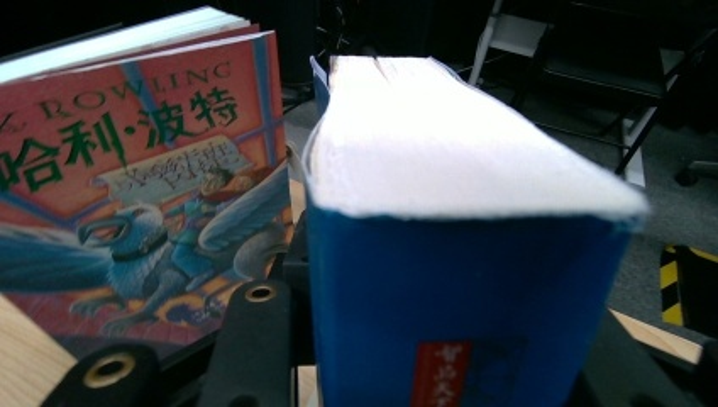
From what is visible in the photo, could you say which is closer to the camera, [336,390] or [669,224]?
[336,390]

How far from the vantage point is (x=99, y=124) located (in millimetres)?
174

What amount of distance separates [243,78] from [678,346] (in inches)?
17.30

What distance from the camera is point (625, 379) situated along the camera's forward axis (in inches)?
2.39

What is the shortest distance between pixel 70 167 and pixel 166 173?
0.148ft

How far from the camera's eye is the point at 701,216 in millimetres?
1360

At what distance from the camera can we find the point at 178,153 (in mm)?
208

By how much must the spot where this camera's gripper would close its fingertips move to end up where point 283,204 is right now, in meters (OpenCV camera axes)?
(-0.067, -0.009, 0.175)

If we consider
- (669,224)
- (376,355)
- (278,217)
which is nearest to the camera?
(376,355)

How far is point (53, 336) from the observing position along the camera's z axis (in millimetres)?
205

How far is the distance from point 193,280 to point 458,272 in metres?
0.255

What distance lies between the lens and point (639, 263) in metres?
1.195

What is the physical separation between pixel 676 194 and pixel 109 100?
1.863m

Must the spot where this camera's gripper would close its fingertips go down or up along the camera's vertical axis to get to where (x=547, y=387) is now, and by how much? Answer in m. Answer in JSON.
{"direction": "down", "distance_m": 0.023}

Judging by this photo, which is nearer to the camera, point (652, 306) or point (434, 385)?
point (434, 385)

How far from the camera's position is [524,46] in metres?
1.620

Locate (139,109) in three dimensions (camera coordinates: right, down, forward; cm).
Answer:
(-10.8, -4.7, 18.2)

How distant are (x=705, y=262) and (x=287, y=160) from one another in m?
1.533

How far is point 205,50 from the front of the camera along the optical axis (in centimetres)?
18.3

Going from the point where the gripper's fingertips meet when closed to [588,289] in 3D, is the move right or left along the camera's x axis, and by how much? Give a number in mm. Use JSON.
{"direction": "right", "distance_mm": 24}

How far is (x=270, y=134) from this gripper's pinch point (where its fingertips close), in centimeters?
15.2

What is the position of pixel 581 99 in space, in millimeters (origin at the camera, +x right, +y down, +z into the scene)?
(1104, -519, 1797)

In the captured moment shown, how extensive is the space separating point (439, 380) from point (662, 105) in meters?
1.510

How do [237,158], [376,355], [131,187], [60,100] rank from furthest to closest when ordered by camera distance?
[237,158] → [131,187] → [60,100] → [376,355]

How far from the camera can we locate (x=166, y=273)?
0.245m

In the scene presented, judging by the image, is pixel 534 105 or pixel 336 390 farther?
pixel 534 105

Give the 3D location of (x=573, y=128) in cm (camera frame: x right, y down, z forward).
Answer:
(98.3, -34.9, 166.4)
